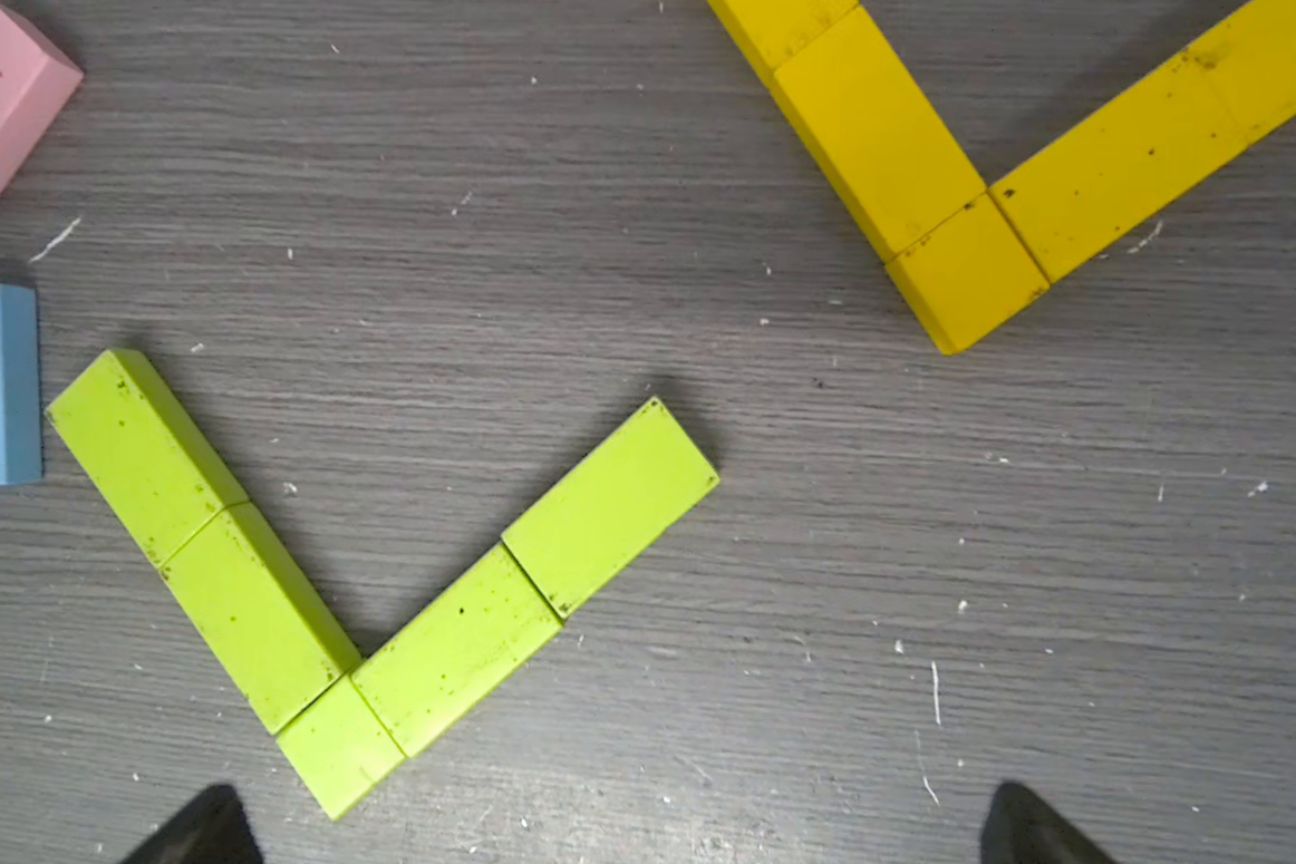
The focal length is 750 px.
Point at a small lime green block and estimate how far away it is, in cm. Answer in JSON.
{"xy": [335, 740], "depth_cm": 22.4}
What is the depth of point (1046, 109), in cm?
21.7
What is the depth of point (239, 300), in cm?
24.7
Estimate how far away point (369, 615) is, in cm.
24.0
